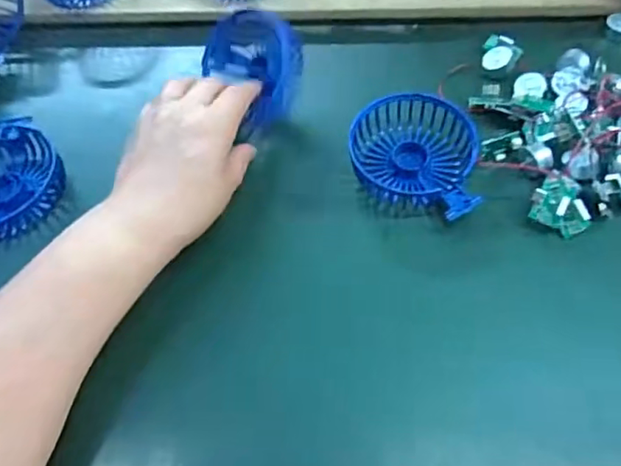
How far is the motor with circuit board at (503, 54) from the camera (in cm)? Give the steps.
Endpoints: (481, 54), (521, 54)
Physical span: about 3.4 cm
Span in pixels = 521 - 481 = 40 px
Focal length: about 560 px
Depth = focal length * physical span / span in pixels = 560 * 3.4 / 40 = 47.6 cm
